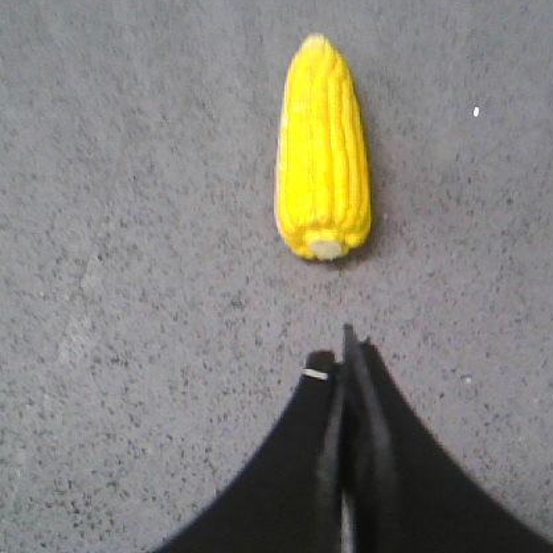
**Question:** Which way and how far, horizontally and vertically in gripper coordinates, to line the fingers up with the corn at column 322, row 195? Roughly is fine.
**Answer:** Move the gripper 1 cm left and 3 cm down.

